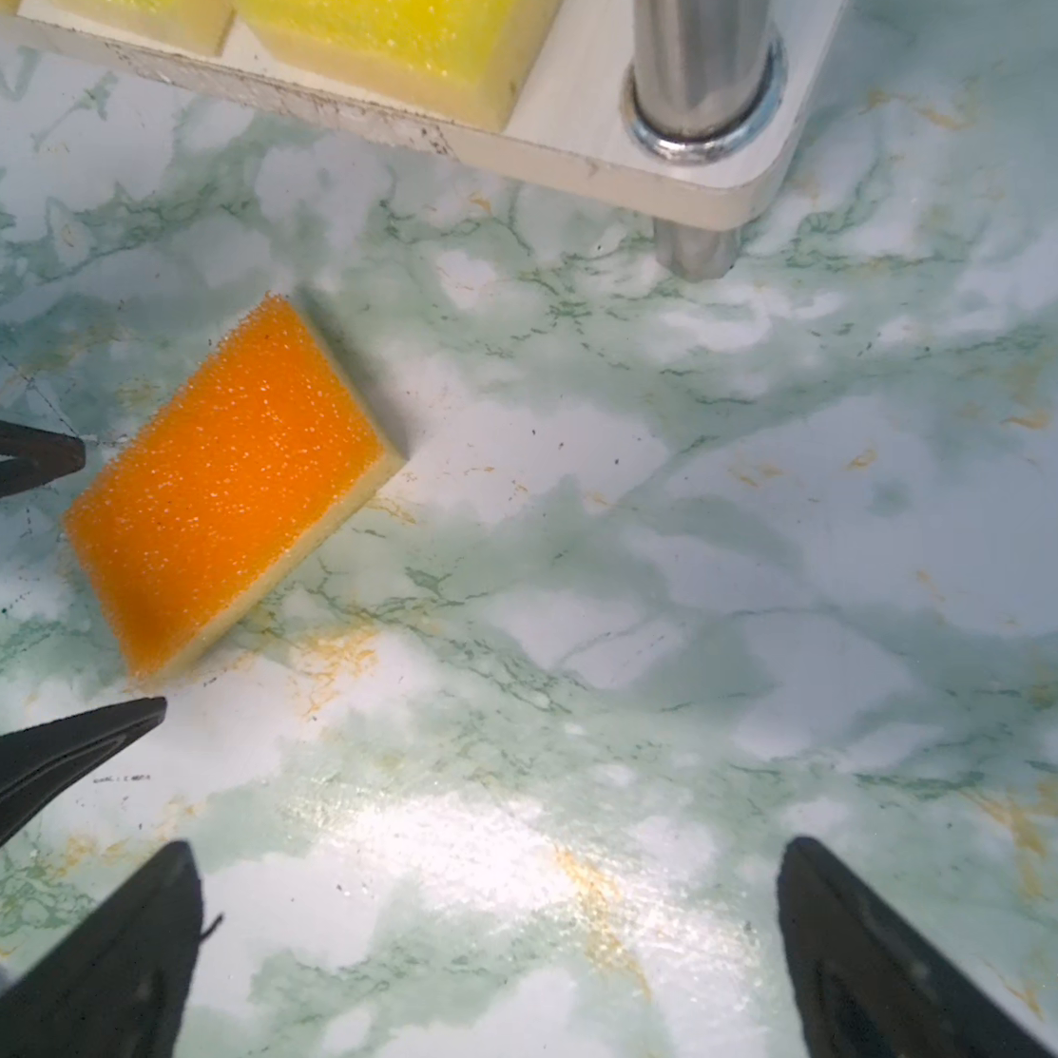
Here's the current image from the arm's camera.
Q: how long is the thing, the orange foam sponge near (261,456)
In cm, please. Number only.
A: 11.8
